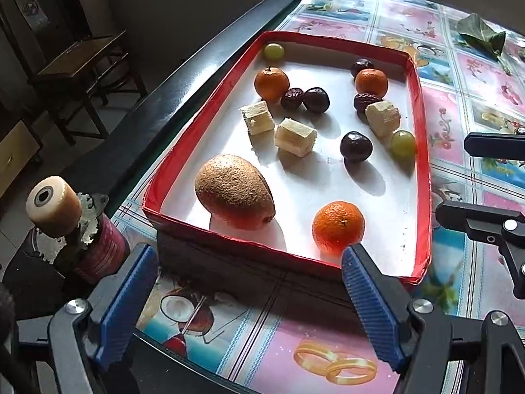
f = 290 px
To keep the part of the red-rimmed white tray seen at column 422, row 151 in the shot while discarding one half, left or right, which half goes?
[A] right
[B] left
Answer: [B] left
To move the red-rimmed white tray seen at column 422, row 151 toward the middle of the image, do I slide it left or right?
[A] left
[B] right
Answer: [A] left
